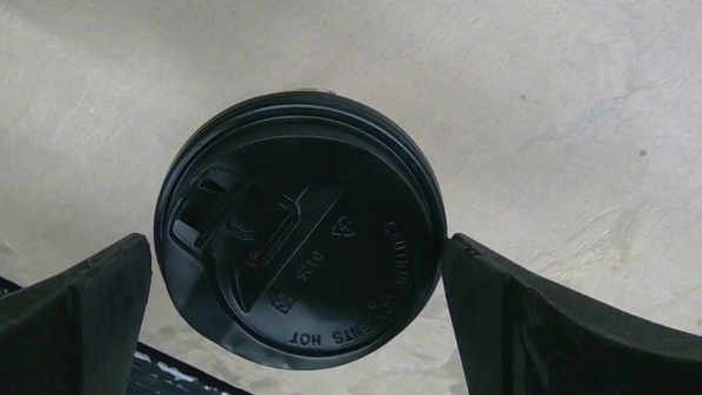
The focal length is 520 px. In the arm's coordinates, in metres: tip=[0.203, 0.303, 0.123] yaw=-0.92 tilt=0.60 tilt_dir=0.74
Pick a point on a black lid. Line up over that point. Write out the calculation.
Black lid: at (300, 237)
Spot straight below the gripper: (295, 243)
Offset right in the picture ≈ 0.002 m
Offset up in the picture ≈ 0.003 m
Picture right, in the arm's axes = (cos(yaw), sin(yaw)) = (cos(-0.92), sin(-0.92)) = (0.606, -0.796)
Picture up, in the arm's axes = (-sin(yaw), cos(yaw)) = (0.796, 0.606)
Move = offset right × picture right + offset up × picture up = 0.002 × (0.606, -0.796) + 0.003 × (0.796, 0.606) = (0.004, 0.000) m
Goal = tip + move = (0.203, 0.303) + (0.004, 0.000) = (0.207, 0.303) m
Length of the move = √(0.004² + 0.000²) = 0.004 m
Already lined up (within 0.02 m)? 0.004 < 0.02, so yes
